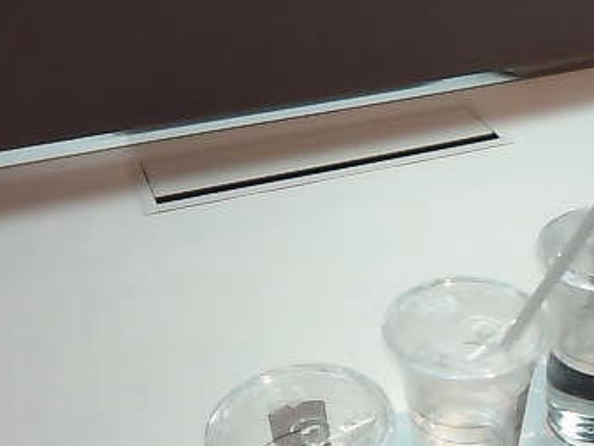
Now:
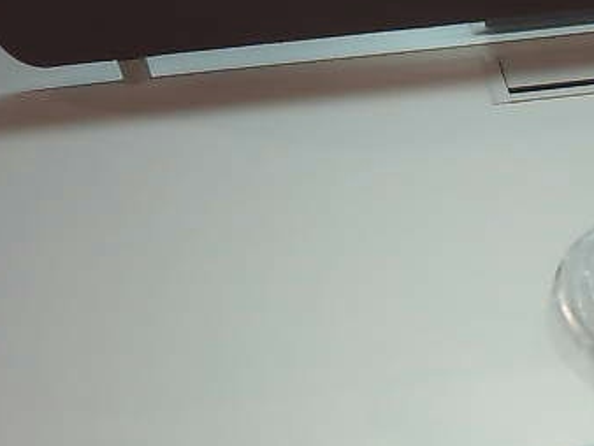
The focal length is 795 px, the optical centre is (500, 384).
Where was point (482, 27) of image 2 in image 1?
[124, 133]
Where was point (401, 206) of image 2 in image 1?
[86, 325]
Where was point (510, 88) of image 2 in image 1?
[157, 198]
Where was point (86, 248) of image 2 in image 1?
out of view
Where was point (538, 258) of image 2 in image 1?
[201, 359]
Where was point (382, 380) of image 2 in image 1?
out of view
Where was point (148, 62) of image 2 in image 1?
out of view
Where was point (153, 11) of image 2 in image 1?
out of view
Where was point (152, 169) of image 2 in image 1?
out of view
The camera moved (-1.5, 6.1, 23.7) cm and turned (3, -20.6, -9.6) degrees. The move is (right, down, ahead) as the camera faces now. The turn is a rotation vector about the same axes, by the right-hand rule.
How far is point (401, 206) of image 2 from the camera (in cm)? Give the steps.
Match in image 1: (86, 325)
Lens distortion: small
Corrected for the turn = (86, 325) rotated by (-3, 20.6, 9.6) degrees = (414, 333)
Disparity in y = 333 − 206 = 127 px
Pixels from centre = 333 − 384 = -51 px
Depth = (focal length × move down − pixels from centre × move ahead) / disparity = (795 × 6.1 − (-51) × 23.7) / 127 = (4849.5 − (-1208.7)) / 127 = 6058.2 / 127 = 47.7 cm
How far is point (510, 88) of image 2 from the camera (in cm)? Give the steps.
Match in image 1: (157, 198)
Lens distortion: small
Corrected for the turn = (157, 198) rotated by (-3, 20.6, 9.6) degrees = (491, 227)
Disparity in y = 227 − 88 = 139 px
Pixels from centre = 227 − 384 = -157 px
Depth = (focal length × move down − pixels from centre × move ahead) / disparity = (795 × 6.1 − (-157) × 23.7) / 139 = (4849.5 − (-3720.9)) / 139 = 8570.4 / 139 = 61.7 cm
